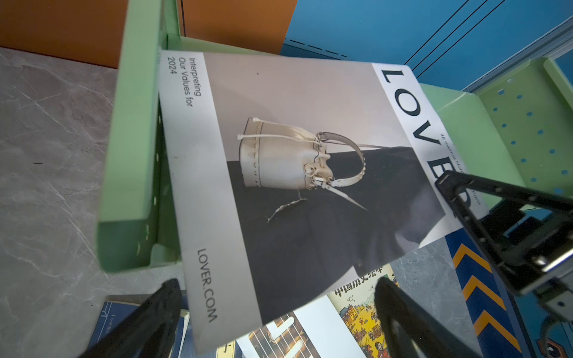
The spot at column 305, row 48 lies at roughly 466 mm from the camera.
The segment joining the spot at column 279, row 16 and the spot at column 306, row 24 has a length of 59 mm.
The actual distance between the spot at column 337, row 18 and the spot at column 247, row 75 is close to 372 mm.
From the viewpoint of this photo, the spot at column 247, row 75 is 153 mm away.
